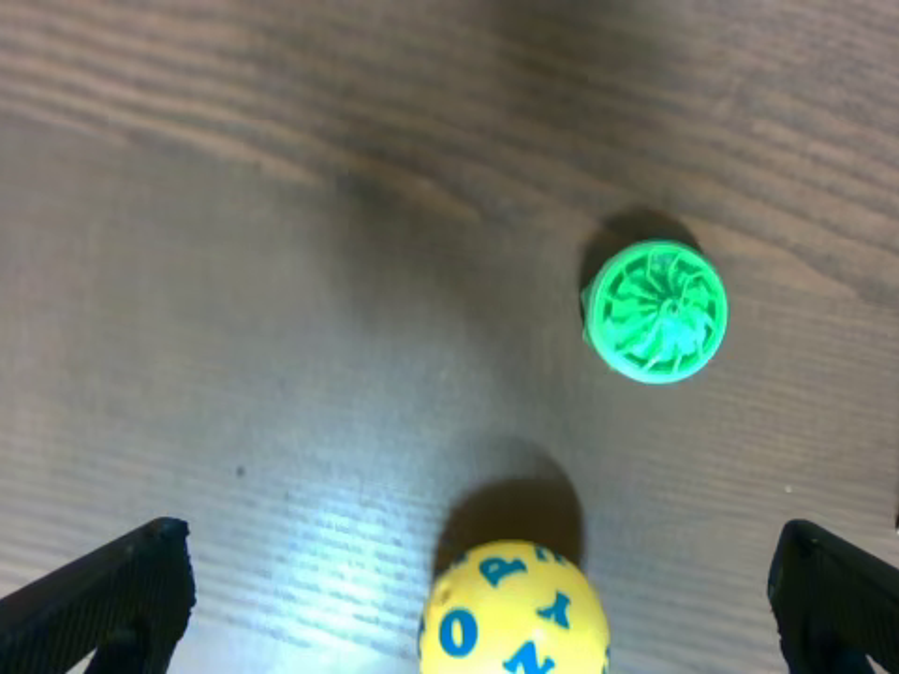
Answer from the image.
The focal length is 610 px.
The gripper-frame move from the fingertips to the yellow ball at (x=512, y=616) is 1.3cm to the right, 8.8cm down and 6.0cm forward.
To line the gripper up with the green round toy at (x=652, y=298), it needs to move 6.5cm to the right.
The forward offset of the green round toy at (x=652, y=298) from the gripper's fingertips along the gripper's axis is 13.4cm.
